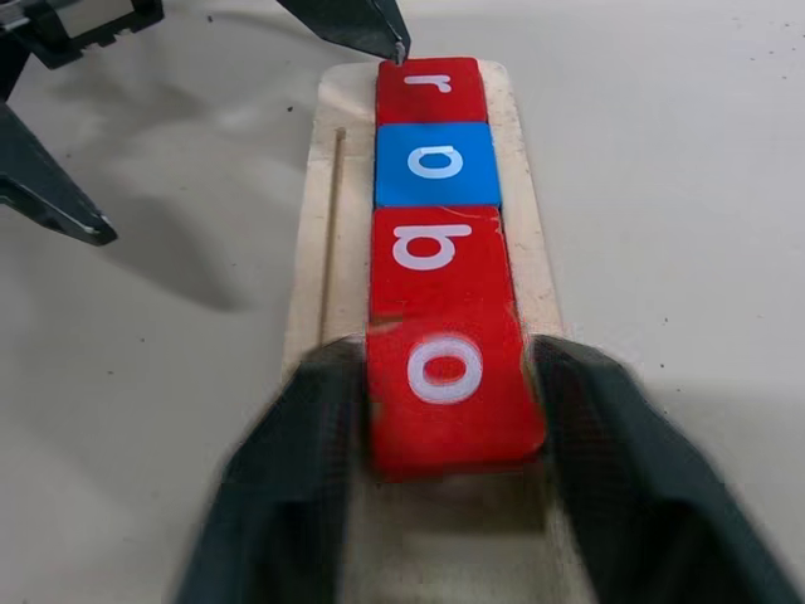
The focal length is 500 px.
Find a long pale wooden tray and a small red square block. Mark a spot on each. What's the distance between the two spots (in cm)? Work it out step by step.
Long pale wooden tray: pixel (468, 540), depth: about 8.7 cm
Small red square block: pixel (423, 91), depth: about 14.4 cm
Difference across the image: about 10.4 cm
Depth difference = 14.4 - 8.7 = 5.7 cm
Straight-line distance = sqrt(difference across the image^2 + depth difference^2) = sqrt(10.4^2 + 5.7^2) = 11.9 cm
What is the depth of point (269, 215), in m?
0.134
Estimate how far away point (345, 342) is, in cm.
9.8
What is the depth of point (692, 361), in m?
0.106
